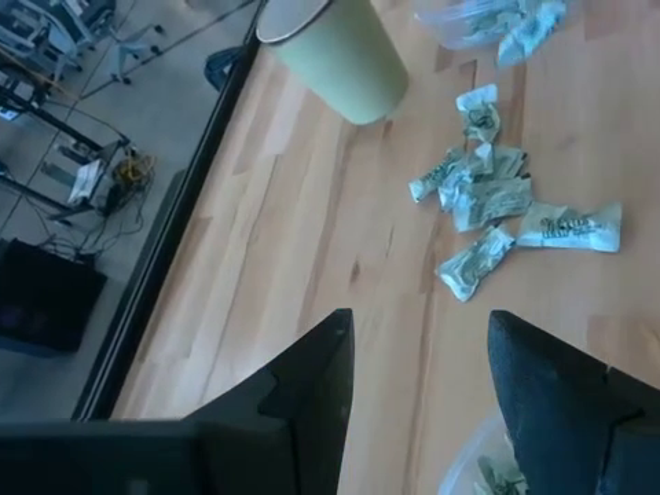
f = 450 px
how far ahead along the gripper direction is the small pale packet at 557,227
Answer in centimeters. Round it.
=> 17 centimeters.
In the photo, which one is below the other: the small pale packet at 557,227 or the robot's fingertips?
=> In the photo, the robot's fingertips are below the small pale packet at 557,227.
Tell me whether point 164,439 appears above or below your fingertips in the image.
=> In the image, point 164,439 is below the fingertips.
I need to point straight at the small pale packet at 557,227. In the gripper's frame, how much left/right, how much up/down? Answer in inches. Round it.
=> Right: 4 inches, down: 1 inch.
